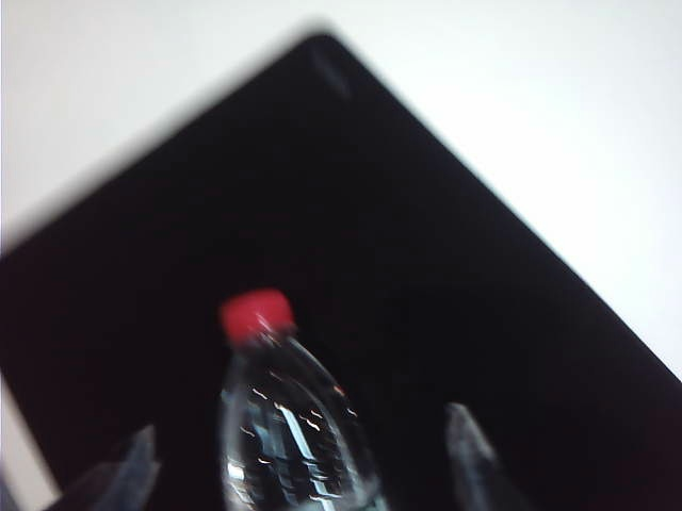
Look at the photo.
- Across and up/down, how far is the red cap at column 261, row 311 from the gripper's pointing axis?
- Left 1.3 inches, down 2.2 inches.
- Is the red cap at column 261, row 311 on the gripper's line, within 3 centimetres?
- No.
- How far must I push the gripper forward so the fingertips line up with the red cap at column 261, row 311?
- 4.4 inches.
